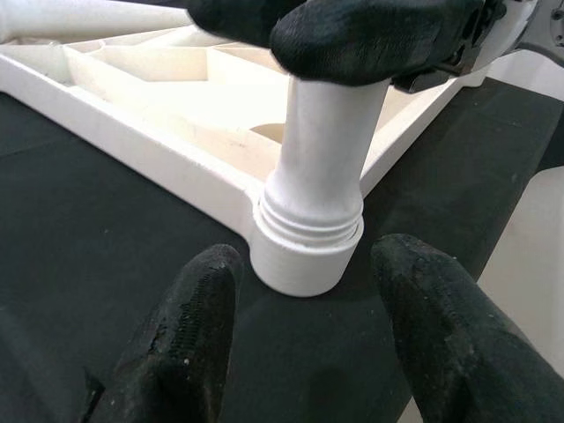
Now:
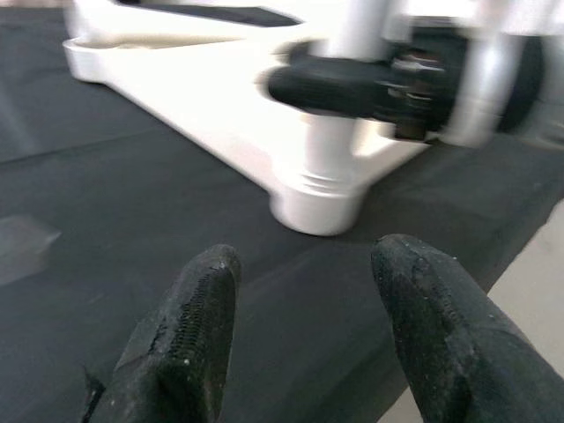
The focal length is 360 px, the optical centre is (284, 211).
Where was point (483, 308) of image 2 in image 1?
on the gripper
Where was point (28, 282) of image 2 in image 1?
out of view
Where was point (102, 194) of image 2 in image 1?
out of view
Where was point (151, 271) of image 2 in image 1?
[39, 357]
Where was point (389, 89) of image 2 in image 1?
moved
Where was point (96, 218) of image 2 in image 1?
out of view
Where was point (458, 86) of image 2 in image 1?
moved
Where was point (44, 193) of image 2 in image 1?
out of view
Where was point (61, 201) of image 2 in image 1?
out of view
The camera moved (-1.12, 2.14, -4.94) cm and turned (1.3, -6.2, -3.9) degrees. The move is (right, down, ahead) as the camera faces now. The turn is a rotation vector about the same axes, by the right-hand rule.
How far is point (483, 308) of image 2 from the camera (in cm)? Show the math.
Match in image 1: it moves with the camera, so can't triangulate
Depth by eye ≈ 6.5 cm
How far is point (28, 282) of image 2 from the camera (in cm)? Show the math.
Match in image 1: out of view, so can't triangulate
Depth by eye ≈ 18.5 cm
